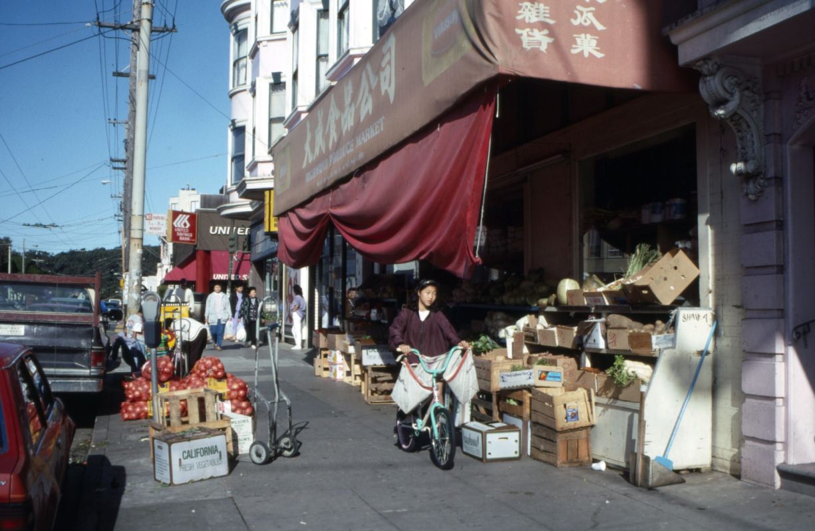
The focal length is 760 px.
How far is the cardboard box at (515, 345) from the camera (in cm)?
897.7
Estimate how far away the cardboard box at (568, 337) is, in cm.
817.2
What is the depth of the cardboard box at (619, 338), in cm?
744.9
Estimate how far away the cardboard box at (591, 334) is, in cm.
777.3
